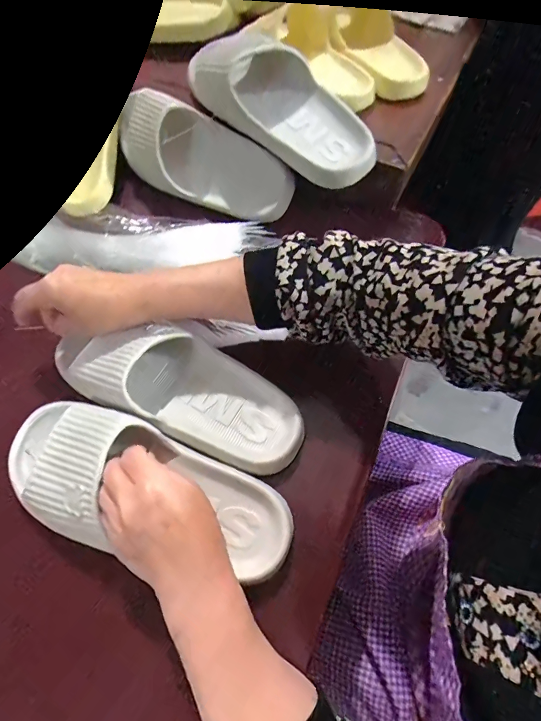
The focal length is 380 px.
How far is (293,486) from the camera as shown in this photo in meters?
0.605

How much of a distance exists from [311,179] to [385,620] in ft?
1.819

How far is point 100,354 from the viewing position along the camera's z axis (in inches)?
14.60

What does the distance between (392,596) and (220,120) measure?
65.1 centimetres

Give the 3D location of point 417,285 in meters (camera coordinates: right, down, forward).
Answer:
(0.107, -0.054, 0.275)

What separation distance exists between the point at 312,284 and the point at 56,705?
19.83 inches

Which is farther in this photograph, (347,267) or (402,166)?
(402,166)

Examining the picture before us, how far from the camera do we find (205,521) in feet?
0.964

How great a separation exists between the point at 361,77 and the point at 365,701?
80.4 cm

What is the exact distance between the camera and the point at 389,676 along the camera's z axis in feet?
1.481

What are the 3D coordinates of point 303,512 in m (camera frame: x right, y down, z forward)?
(0.051, 0.235, 0.587)

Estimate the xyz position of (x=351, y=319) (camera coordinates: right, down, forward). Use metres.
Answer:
(0.071, -0.036, 0.334)

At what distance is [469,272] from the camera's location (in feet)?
0.854

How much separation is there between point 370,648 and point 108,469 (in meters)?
0.404

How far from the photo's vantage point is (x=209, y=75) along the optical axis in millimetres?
449

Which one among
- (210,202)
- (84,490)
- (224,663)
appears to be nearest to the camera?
(224,663)

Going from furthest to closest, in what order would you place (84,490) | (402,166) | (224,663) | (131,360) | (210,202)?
(210,202), (402,166), (131,360), (84,490), (224,663)

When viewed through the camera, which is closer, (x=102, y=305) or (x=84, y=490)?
(x=84, y=490)

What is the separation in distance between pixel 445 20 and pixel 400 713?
97.8 centimetres

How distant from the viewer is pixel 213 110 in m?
0.487

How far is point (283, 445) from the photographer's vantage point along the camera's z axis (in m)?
0.358

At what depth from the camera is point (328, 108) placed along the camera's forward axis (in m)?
0.470

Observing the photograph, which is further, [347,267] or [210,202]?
[210,202]
